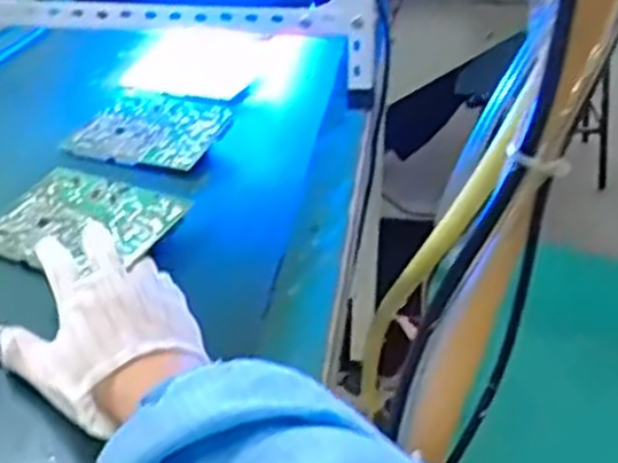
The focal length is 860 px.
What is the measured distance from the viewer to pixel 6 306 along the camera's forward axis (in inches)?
21.01

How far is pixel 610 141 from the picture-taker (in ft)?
8.03

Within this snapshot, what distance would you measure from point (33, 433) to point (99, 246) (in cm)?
14.0

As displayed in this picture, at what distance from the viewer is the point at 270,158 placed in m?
0.74

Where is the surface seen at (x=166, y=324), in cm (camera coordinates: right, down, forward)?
(-7.9, 5.2, 47.3)

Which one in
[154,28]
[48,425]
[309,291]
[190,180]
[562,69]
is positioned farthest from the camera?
[154,28]

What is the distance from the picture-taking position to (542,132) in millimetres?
302

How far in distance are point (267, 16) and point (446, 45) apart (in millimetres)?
550

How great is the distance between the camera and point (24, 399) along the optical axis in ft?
1.53

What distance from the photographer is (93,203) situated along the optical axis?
0.63 m

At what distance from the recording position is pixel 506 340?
0.35m

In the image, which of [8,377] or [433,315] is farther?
[8,377]

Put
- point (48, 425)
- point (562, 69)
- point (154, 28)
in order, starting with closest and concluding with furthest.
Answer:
1. point (562, 69)
2. point (48, 425)
3. point (154, 28)

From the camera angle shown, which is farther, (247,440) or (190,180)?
(190,180)

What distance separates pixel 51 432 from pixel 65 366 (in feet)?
0.12

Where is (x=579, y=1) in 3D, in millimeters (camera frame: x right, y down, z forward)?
(89, -76, 287)

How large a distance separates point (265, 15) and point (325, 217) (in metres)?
0.28

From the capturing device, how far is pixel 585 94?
298 mm

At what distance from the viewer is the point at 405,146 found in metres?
1.55

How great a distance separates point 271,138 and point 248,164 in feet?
0.13

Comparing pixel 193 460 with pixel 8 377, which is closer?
pixel 193 460

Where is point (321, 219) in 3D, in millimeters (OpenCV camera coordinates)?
(9, -9, 622)

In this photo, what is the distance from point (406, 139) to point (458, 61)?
0.25 m
